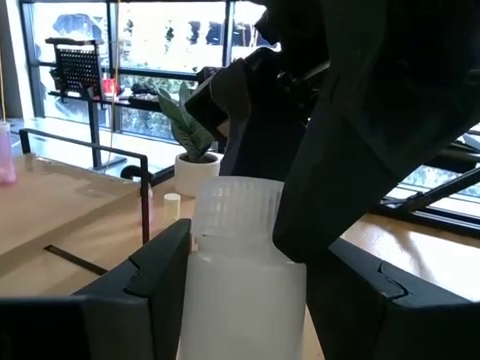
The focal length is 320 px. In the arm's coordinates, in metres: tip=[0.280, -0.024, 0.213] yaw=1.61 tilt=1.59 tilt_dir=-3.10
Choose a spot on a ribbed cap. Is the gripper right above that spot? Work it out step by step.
Ribbed cap: at (237, 200)
Spot straight below the gripper: below the image
Gap right in the image ≈ -0.007 m
Gap up in the image ≈ -0.015 m, ignoring height (the point only appears above the landing spot because of the viewpoint)
Image right, in the arm's axes = (cos(yaw), sin(yaw)) = (cos(1.61), sin(1.61)) = (-0.039, 0.999)
Image up, in the arm's axes = (-sin(yaw), cos(yaw)) = (-0.999, -0.039)
Move = gap right × image right + gap up × image up = -0.007 × (-0.039, 0.999) + (-0.015) × (-0.999, -0.039) = (0.015, -0.006) m
Goal = tip + move = (0.280, -0.024) + (0.015, -0.006) = (0.295, -0.030) m
Length of the move = √(0.015² + (-0.006)²) = 0.016 m
Lined up (within 0.02 m)? 0.016 < 0.02, so yes
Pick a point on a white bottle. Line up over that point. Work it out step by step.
White bottle: at (244, 306)
Spot straight below the gripper: below the image
Gap right in the image ≈ -0.002 m
Gap up in the image ≈ -0.030 m, ignoring height (the point only appears above the landing spot because of the viewpoint)
Image right, in the arm's axes = (cos(yaw), sin(yaw)) = (cos(1.61), sin(1.61)) = (-0.039, 0.999)
Image up, in the arm's axes = (-sin(yaw), cos(yaw)) = (-0.999, -0.039)
Move = gap right × image right + gap up × image up = -0.002 × (-0.039, 0.999) + (-0.030) × (-0.999, -0.039) = (0.030, -0.001) m
Goal = tip + move = (0.280, -0.024) + (0.030, -0.001) = (0.310, -0.025) m
Length of the move = √(0.030² + (-0.001)²) = 0.030 m
Lined up before the move (within 0.02 m)? 0.030 ≥ 0.02, so no
